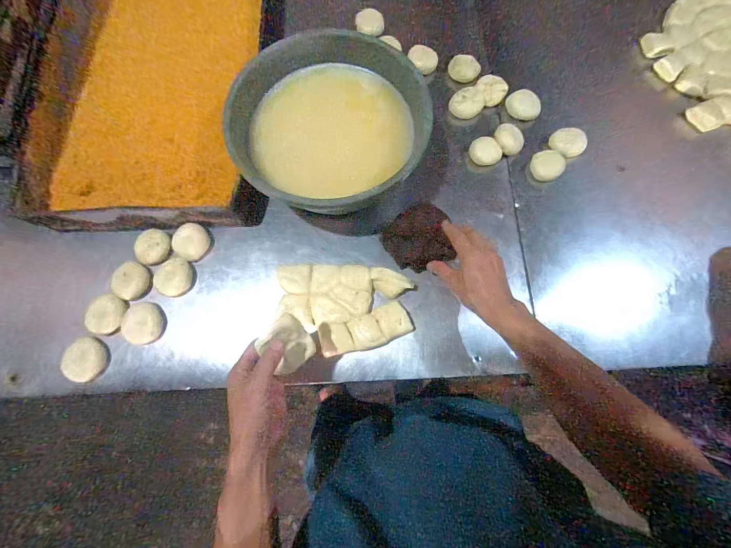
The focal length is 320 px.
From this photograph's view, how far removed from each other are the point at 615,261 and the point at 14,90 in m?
1.024

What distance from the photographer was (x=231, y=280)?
0.533m

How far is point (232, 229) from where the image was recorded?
0.530 metres

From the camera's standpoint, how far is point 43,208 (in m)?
0.530

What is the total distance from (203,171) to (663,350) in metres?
0.782

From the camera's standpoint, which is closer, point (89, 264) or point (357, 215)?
point (357, 215)

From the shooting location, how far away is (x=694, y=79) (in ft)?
1.924

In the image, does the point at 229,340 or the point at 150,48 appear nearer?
the point at 229,340

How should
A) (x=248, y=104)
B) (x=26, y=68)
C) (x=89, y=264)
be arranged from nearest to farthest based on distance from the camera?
(x=248, y=104)
(x=26, y=68)
(x=89, y=264)

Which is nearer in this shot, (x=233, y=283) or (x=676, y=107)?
(x=233, y=283)

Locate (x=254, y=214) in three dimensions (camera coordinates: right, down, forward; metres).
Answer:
(-0.179, -0.096, 0.524)

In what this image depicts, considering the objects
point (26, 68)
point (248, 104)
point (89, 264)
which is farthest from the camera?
point (89, 264)

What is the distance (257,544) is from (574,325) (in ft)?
1.652

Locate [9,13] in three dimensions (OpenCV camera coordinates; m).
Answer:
(-0.583, -0.427, 0.532)

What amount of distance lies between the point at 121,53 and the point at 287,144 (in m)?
0.404

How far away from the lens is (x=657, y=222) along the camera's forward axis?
0.541m

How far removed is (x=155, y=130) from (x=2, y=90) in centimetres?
22.8

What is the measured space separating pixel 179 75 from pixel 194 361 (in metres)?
0.510

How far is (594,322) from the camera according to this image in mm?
501

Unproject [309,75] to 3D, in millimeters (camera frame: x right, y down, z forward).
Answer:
(-90, -323, 526)

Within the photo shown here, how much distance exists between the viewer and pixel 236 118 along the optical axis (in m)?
0.470

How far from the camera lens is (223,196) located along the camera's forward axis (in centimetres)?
53.4

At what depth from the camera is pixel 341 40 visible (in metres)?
0.514
